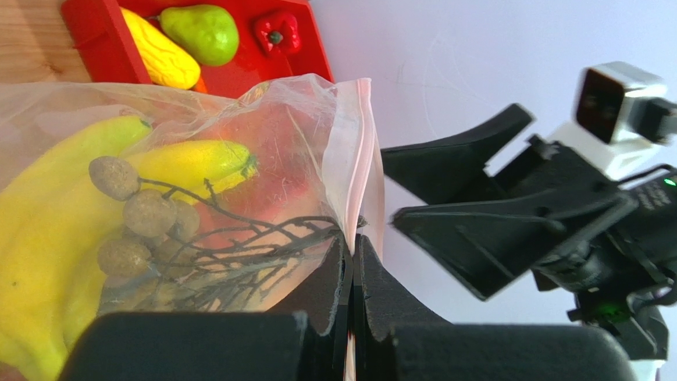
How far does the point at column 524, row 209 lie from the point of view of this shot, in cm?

20.3

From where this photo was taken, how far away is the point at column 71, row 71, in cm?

37.0

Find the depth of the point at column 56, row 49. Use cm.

36.2

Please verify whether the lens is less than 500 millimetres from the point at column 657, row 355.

Yes

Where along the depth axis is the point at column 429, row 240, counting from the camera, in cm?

20.9

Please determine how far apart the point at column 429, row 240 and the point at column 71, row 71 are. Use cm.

37.3

